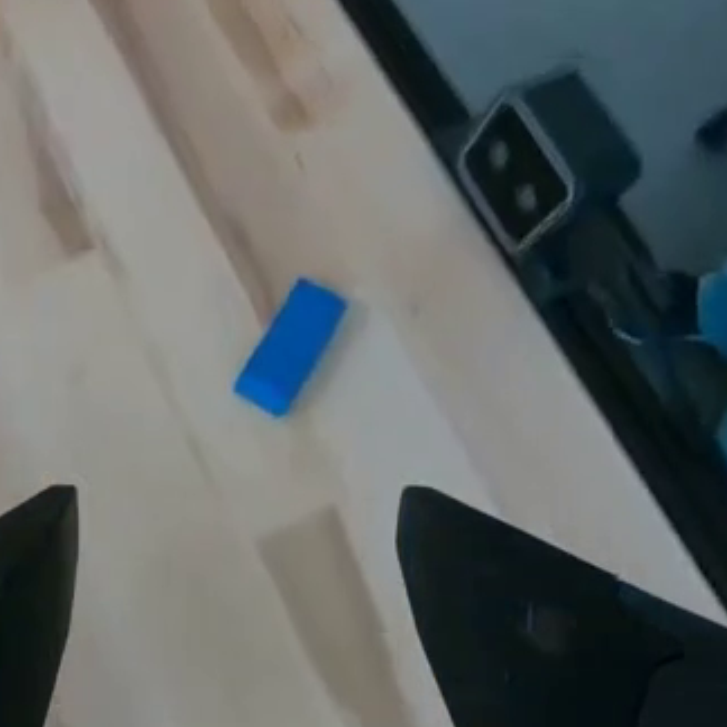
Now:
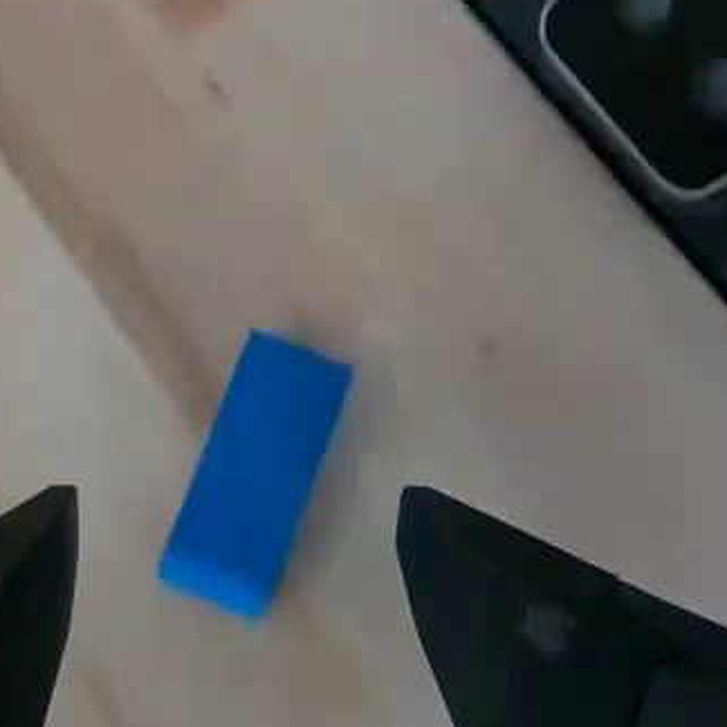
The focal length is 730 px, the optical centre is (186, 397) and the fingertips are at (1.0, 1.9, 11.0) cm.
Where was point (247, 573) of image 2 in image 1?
[283, 387]
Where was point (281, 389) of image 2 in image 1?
[312, 302]
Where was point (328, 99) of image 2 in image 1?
[356, 177]
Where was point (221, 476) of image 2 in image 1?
[272, 348]
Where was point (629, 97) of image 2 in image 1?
[494, 197]
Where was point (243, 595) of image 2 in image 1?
[277, 404]
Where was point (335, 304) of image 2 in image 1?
[344, 272]
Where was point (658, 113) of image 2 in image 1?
[509, 208]
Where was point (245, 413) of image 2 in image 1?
[290, 318]
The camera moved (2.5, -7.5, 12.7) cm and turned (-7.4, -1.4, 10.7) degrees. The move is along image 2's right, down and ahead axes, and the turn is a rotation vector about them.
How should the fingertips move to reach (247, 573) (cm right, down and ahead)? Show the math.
Match in image 1: (283, 387)
Lens distortion: small
Corrected for the turn = (283, 387) rotated by (7.4, 1.4, -10.7) degrees = (290, 272)
Disparity in y = 272 - 573 = -301 px
Pixels from centre = 272 - 397 = -125 px
Depth = (focal length × move down - pixels from centre × move ahead) / disparity = (730 × (-7.5) - (-125) × 12.7) / (-301) = (-5475 - (-1587.5)) / (-301) = -3887.5 / (-301) = 12.9 cm
Right of the camera = (x - centre x) × depth / focal length = (247 - 186) × 12.9 / 730 = 1.1 cm
Down from the camera = (y - centre y) × depth / focal length = (573 - 397) × 12.9 / 730 = 3.1 cm
Offset = (right, down, depth) - fingertips = (1.1, 3.1, 12.9) - (1.0, 1.9, 11.0) = (0.1, 1.2, 1.9) cm
Would the fingertips close on that exact spot? maybe
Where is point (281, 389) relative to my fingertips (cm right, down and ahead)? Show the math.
Match in image 1: (312, 302)
Lens distortion: small
Corrected for the turn = (312, 302) rotated by (7.4, 1.4, -10.7) degrees = (305, 179)
Disparity in y = 179 - 389 = -210 px
Pixels from centre = 179 - 397 = -218 px
Depth = (focal length × move down - pixels from centre × move ahead) / disparity = (730 × (-7.5) - (-218) × 12.7) / (-210) = (-5475 - (-2768.6)) / (-210) = -2706.4 / (-210) = 12.9 cm
Right of the camera = (x - centre x) × depth / focal length = (281 - 186) × 12.9 / 730 = 1.7 cm
Down from the camera = (y - centre y) × depth / focal length = (389 - 397) × 12.9 / 730 = -0.1 cm
Offset = (right, down, depth) - fingertips = (1.7, -0.1, 12.9) - (1.0, 1.9, 11.0) = (0.7, -2.0, 1.9) cm
Would the fingertips close on that exact spot? no
